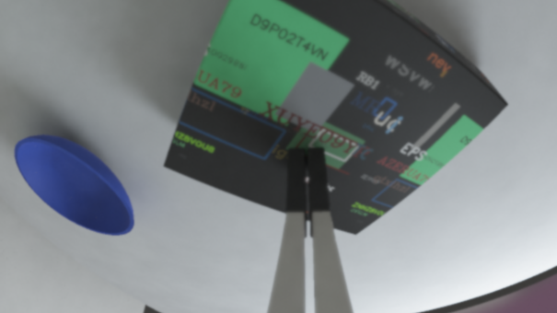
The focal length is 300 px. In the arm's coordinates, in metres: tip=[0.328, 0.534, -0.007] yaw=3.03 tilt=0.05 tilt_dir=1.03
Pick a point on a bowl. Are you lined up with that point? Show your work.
Bowl: pixel (75, 183)
Spot straight below the gripper: (306, 160)
Gap right in the image ≈ -0.168 m
Gap up in the image ≈ -0.056 m
Image right, in the arm's axes = (cos(yaw), sin(yaw)) = (cos(3.03), sin(3.03)) = (-0.994, 0.111)
Image up, in the arm's axes = (-sin(yaw), cos(yaw)) = (-0.111, -0.994)
Move = gap right × image right + gap up × image up = -0.168 × (-0.994, 0.111) + (-0.056) × (-0.111, -0.994) = (0.173, 0.037) m
Goal = tip + move = (0.328, 0.534) + (0.173, 0.037) = (0.501, 0.571) m
Length of the move = √(0.173² + 0.037²) = 0.177 m
Lined up (within 0.02 m)? 0.177 ≥ 0.02, so no
